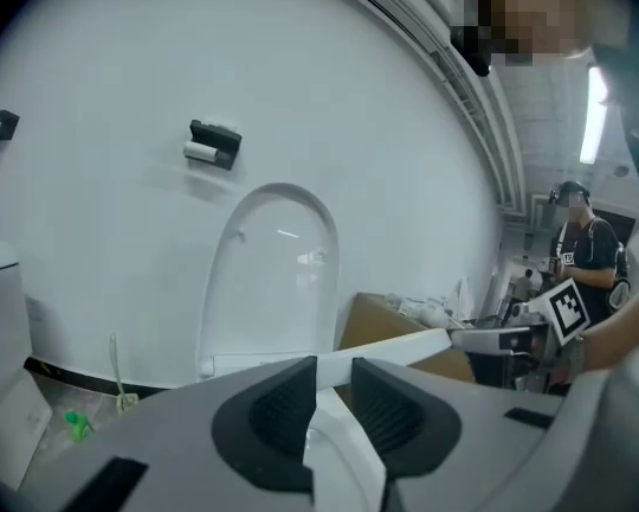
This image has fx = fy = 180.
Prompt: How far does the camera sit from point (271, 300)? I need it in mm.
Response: 482 millimetres.

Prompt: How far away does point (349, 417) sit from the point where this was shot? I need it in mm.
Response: 339 millimetres.

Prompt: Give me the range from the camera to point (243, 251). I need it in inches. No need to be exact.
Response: 17 inches.

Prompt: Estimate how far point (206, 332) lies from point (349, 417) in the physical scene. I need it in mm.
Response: 417 millimetres.

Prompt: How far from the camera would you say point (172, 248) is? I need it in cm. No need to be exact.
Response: 53 centimetres.

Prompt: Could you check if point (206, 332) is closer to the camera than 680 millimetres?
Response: Yes.

